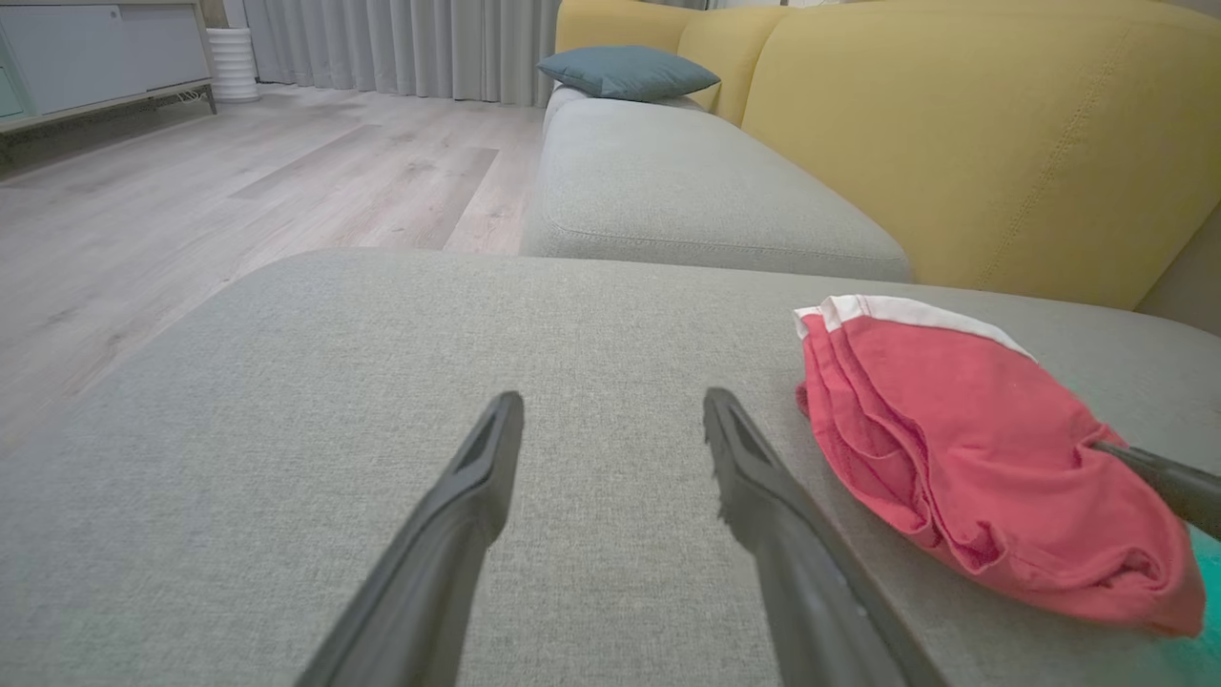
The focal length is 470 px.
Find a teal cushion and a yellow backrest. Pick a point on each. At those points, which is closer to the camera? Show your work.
Teal cushion: pixel (625, 72), depth ≈ 149.2 cm
Yellow backrest: pixel (1006, 120), depth ≈ 57.2 cm
Compare the depths: 57.2 < 149.2
Closer to the camera: yellow backrest
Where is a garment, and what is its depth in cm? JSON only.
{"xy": [956, 435], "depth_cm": 20.4}
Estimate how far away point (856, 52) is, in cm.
90.6
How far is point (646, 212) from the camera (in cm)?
62.6
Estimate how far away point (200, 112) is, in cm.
227.8
